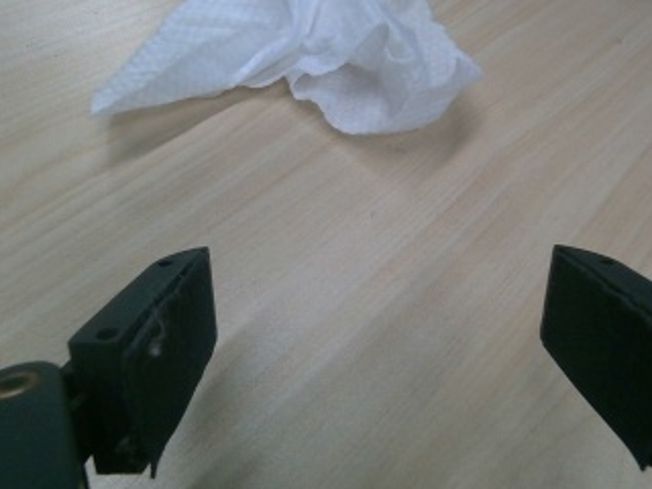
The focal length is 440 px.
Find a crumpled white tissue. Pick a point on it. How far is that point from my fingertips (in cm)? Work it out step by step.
Where the fingertips would meet: at (374, 273), depth ≈ 11.4 cm
Crumpled white tissue: at (312, 56), depth ≈ 16.8 cm
Forward = object depth − fingertip depth = 16.8 − 11.4 = 5.4 cm
Right of the fingertips ≈ -1.9 cm
Down from the fingertips ≈ -8.0 cm
Distance = √(forward² + right² + down²) = √(5.4² + (-1.9)² + (-8.0)²) = 9.8 cm
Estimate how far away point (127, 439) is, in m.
0.07
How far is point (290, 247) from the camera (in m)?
0.14
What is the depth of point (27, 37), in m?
0.17
